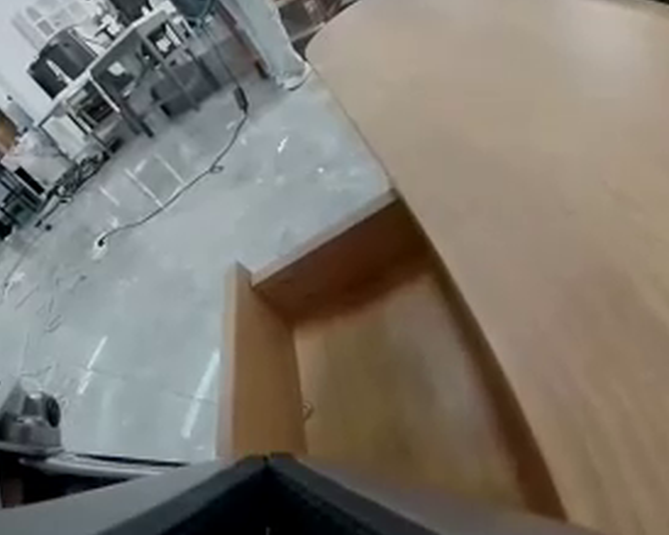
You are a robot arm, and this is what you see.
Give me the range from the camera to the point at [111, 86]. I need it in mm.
2566 mm
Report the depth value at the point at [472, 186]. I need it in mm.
195 mm
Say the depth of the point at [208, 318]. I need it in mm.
963 mm
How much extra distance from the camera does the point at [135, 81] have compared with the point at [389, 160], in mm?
2419 mm
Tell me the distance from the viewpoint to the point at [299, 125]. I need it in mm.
1492 mm
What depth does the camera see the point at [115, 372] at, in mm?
996 mm
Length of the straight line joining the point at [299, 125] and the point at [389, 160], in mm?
1366 mm
